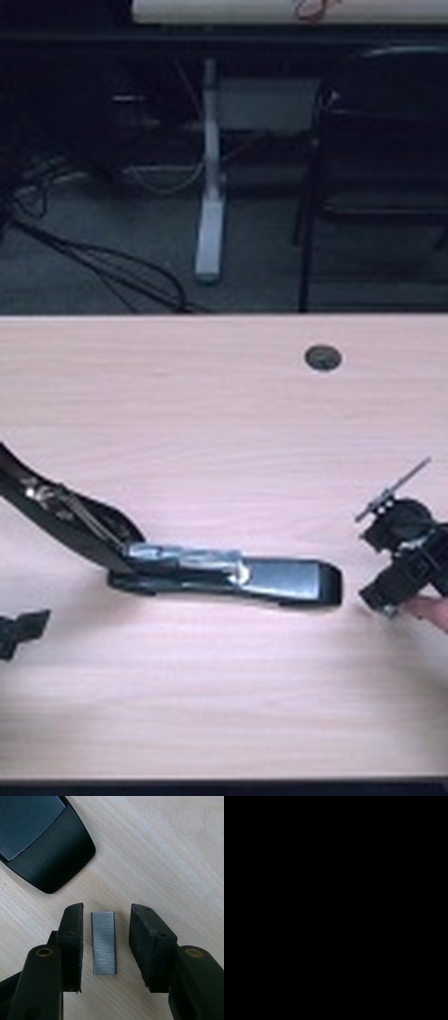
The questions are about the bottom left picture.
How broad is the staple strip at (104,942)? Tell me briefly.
Something like 1.1 centimeters.
